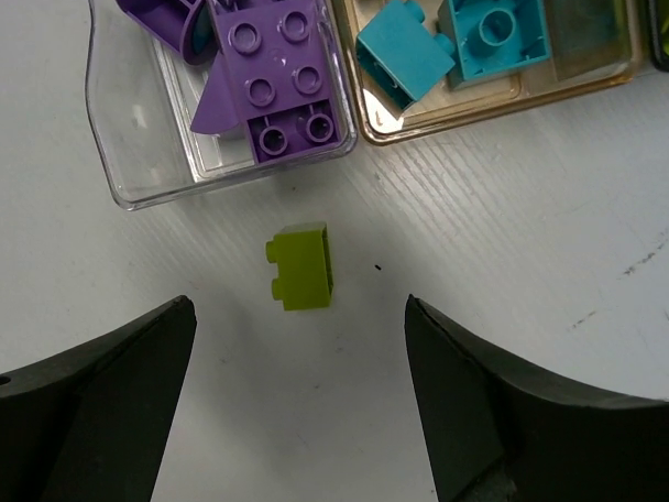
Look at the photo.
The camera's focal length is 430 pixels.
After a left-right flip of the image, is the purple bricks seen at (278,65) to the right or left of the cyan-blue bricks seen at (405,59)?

Right.

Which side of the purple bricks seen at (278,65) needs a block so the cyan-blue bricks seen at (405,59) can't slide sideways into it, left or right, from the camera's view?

Right.

